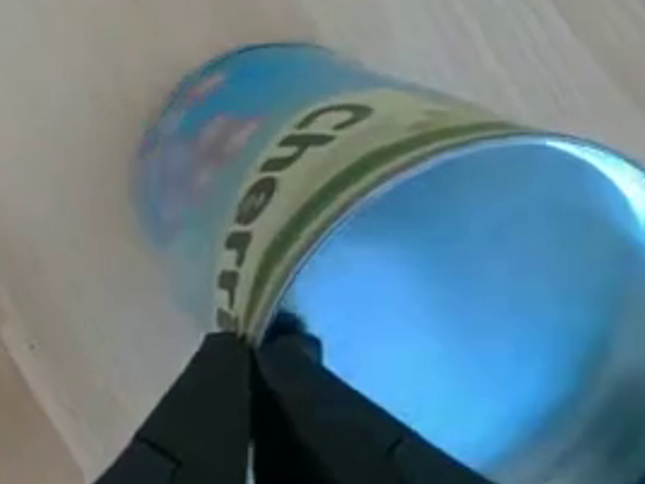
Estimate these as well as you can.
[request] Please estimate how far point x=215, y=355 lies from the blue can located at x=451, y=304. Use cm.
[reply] 5.0 cm
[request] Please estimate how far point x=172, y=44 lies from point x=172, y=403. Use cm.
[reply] 13.4 cm
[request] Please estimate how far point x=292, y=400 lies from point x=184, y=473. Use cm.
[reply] 2.0 cm
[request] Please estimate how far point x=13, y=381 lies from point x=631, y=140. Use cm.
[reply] 26.3 cm
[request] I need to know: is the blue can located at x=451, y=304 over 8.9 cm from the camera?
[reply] Yep
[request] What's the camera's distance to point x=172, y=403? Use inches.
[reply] 3.1 in
